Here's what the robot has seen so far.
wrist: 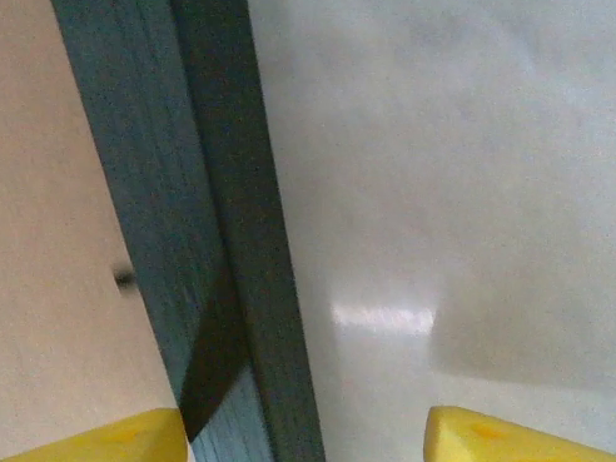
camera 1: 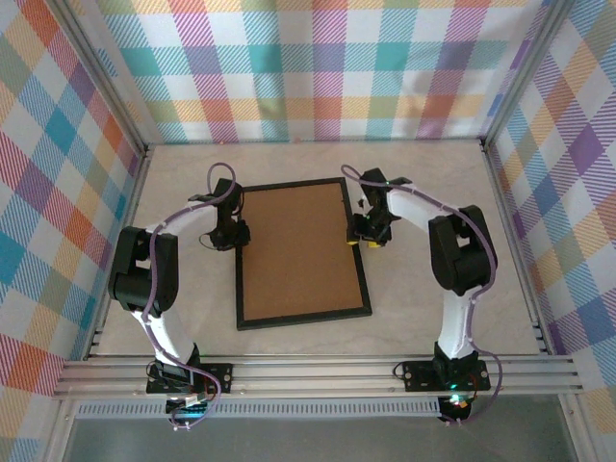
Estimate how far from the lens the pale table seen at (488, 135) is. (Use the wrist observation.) 82 millimetres
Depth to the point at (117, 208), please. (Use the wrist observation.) 78 millimetres
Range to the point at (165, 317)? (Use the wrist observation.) 83 millimetres
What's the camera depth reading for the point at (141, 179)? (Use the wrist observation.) 74 millimetres
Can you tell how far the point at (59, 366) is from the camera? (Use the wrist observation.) 133 millimetres
